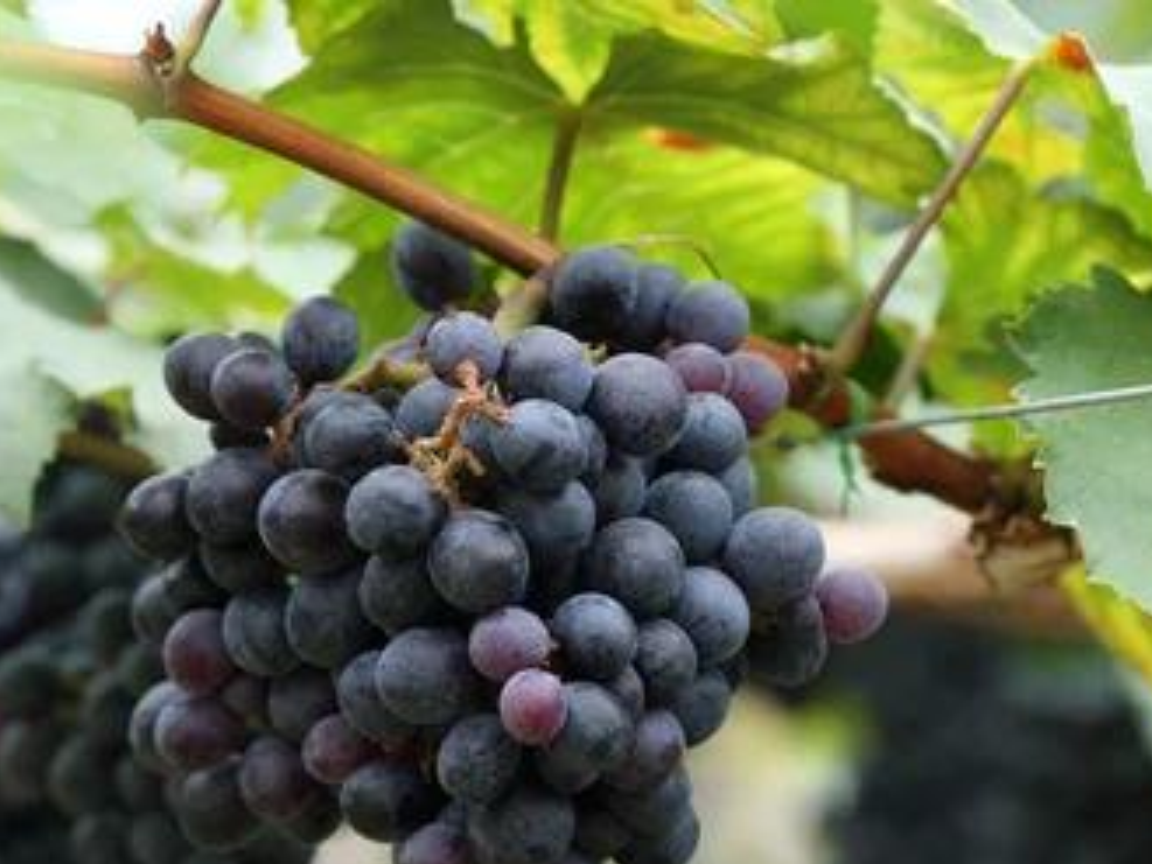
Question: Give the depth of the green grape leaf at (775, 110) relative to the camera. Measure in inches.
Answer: 29 inches.

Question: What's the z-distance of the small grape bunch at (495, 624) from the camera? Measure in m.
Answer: 0.60 meters.

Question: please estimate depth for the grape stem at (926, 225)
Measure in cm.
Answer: 70 centimeters.

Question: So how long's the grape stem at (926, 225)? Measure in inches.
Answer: 3 inches.

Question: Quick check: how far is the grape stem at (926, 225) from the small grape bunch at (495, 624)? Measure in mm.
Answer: 165 millimeters.

